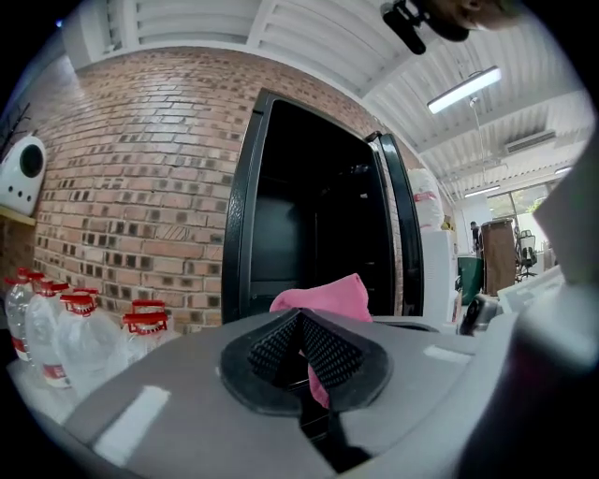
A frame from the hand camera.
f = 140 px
The camera's distance to the spot at pixel column 267, row 241 comes out to 500 millimeters.
The actual distance between the spot at pixel column 276, row 303 and the spot at pixel column 267, row 241 is close to 375 millimeters.
The distance of the spot at pixel column 210, row 171 from the spot at pixel column 384, row 336 is about 680 millimeters.
Ranking the spot at pixel column 206, row 185 and the spot at pixel column 395, row 275 by depth, the farther comes out as the spot at pixel column 206, row 185.
The spot at pixel column 249, row 275 and the spot at pixel column 210, row 171 differ in depth, and the closer of them is the spot at pixel column 249, row 275.
Of the spot at pixel column 384, row 336 and the spot at pixel column 276, row 303, the camera is farther from the spot at pixel column 276, row 303.
